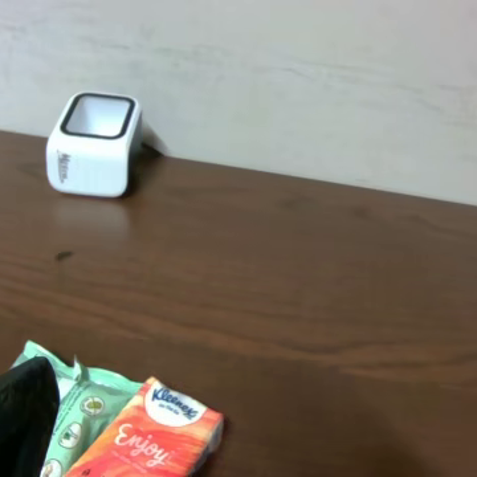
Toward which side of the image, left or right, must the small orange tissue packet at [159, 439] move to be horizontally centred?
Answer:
Right.
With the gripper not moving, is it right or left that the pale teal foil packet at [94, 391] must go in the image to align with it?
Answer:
Right.
